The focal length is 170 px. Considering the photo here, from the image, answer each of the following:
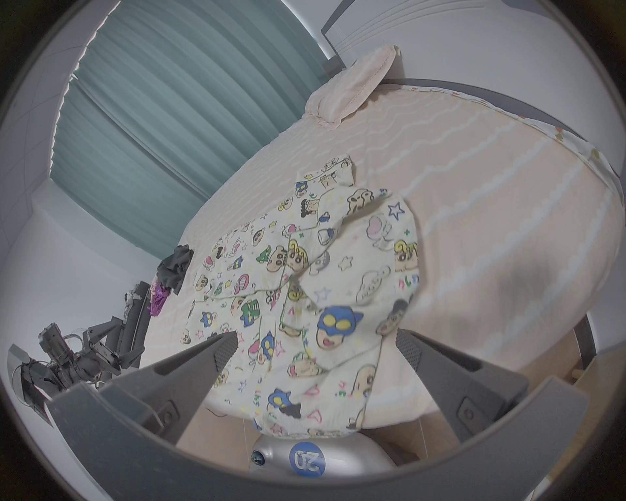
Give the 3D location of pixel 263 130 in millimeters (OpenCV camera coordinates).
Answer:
(-430, -1067, 1277)

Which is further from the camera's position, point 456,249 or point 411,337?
point 456,249

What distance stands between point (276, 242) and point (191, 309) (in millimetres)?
407

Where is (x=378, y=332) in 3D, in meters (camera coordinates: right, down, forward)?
(0.070, 0.086, 0.160)

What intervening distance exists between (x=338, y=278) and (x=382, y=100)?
2.136 ft

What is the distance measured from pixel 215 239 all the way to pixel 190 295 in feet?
0.786

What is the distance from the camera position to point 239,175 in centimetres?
106.2

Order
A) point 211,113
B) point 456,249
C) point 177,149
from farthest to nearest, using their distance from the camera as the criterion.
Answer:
point 177,149
point 211,113
point 456,249

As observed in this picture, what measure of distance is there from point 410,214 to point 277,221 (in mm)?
285

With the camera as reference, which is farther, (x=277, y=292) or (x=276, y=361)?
(x=277, y=292)

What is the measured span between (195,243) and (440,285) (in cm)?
106.3

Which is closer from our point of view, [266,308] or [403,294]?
[403,294]

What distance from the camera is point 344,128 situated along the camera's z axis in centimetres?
47.8

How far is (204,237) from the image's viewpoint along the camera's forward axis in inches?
30.01

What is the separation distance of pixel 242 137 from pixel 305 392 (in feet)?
5.725

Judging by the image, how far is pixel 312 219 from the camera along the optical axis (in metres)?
0.321

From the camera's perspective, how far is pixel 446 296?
14.3cm

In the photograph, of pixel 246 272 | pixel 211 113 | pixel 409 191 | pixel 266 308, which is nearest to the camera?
pixel 409 191

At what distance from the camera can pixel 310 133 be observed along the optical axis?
64.2 cm

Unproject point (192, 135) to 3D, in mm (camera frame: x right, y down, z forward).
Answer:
(-1087, -1047, 1141)

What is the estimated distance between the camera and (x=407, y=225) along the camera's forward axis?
20.3cm

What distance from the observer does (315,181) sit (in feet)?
1.258

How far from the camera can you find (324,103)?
55.8cm
